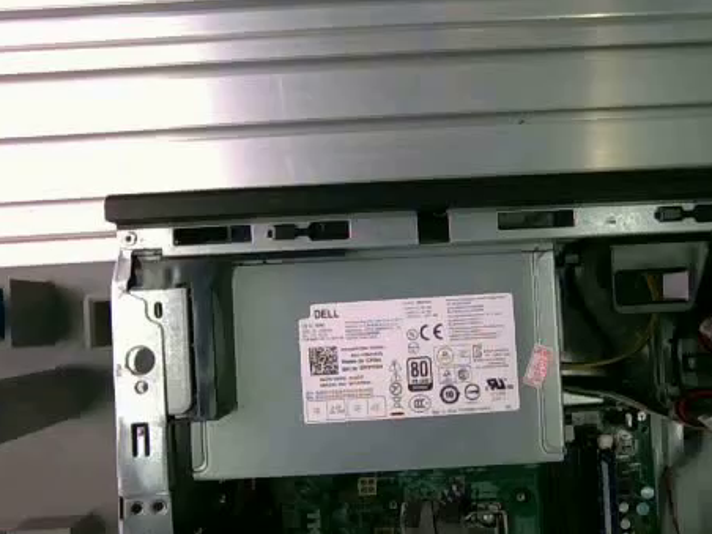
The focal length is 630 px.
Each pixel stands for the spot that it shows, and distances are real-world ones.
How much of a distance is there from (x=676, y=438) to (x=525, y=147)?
19.9 centimetres

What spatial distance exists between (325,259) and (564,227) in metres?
0.085

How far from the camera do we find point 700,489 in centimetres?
35.7

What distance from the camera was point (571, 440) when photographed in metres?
0.341

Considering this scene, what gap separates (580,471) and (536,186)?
20.9 cm

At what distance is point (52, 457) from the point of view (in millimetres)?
376

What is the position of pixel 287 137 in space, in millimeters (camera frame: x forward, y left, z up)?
(387, 41, 79)

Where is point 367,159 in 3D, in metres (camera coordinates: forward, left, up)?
(0.385, -0.008, 0.066)

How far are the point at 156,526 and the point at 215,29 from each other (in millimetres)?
297

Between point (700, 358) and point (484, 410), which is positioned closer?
point (484, 410)

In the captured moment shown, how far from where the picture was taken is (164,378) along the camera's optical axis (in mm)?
212

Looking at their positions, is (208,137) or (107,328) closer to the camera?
(107,328)

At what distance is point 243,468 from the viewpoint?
22.2cm

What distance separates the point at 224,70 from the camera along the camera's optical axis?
1.283ft

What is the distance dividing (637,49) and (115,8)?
32.6 cm

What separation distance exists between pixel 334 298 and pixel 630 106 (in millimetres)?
264

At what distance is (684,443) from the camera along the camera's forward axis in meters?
0.358

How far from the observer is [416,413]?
22.1cm

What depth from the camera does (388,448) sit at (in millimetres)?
220

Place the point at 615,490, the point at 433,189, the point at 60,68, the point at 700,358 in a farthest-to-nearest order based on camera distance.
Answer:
the point at 60,68 > the point at 700,358 > the point at 615,490 > the point at 433,189

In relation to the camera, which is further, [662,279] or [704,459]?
[704,459]

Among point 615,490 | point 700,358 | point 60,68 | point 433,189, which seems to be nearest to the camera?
point 433,189

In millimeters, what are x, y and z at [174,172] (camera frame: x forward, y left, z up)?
(389, 110, 57)
